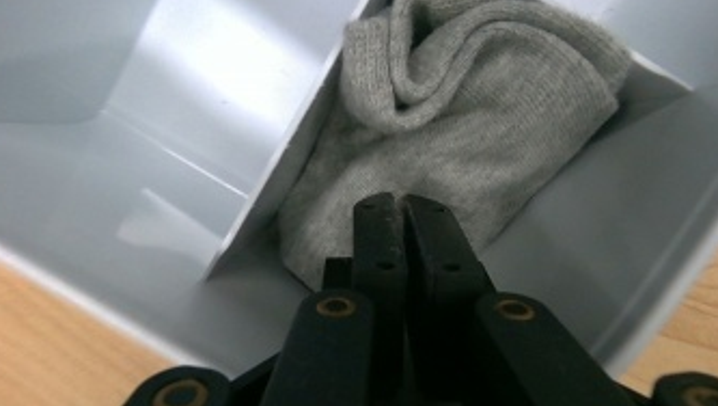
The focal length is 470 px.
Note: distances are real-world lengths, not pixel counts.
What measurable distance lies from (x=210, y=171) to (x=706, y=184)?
4.74 inches

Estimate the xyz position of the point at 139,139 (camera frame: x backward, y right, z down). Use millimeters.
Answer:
(-139, -65, -19)

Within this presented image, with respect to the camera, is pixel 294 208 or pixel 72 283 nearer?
pixel 72 283

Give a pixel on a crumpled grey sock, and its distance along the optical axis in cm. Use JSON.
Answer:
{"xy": [475, 111], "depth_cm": 9.9}

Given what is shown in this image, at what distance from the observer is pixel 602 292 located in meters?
0.077

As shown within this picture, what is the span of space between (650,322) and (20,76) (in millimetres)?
130

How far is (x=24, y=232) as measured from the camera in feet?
0.237

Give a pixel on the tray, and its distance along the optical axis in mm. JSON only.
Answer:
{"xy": [74, 57], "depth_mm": 117}

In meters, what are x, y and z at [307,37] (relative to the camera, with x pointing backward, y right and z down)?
(-0.137, -0.015, -0.048)

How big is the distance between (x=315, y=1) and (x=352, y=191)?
2.65 inches

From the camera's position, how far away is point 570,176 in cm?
10.0

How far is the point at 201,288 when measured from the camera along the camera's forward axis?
0.087 m

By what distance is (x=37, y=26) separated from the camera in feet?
0.333

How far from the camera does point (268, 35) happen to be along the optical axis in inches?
5.41

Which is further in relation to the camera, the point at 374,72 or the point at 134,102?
the point at 134,102

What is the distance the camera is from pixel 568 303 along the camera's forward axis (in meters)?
0.083

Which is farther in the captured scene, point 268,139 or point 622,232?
point 268,139

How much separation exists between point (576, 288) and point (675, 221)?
0.020 m

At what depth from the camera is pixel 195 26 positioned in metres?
0.138
